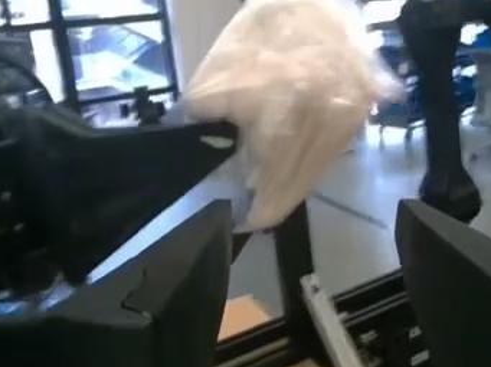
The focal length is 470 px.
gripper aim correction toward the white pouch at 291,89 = 0.01 meters left, 0.02 meters up
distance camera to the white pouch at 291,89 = 0.14 meters
